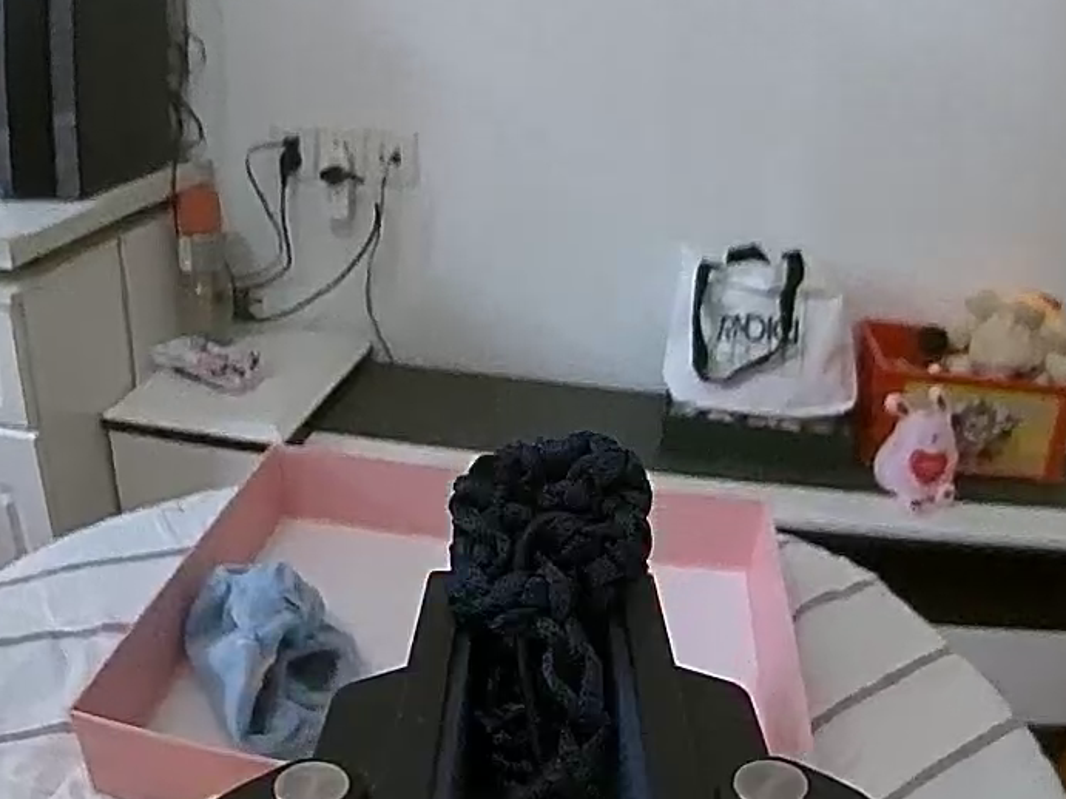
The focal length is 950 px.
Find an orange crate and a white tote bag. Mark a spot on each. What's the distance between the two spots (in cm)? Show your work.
Orange crate: pixel (1018, 423), depth ≈ 137.8 cm
White tote bag: pixel (761, 340), depth ≈ 146.6 cm
Offset in the image plane ≈ 43.7 cm
Depth offset = 146.6 − 137.8 = 8.8 cm
Straight-line distance = √(offset in the image plane² + depth offset²) = √(43.7² + 8.8²) = 44.6 cm
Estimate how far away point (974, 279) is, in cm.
152.7
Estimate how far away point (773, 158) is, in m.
1.515
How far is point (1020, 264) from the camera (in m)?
1.500
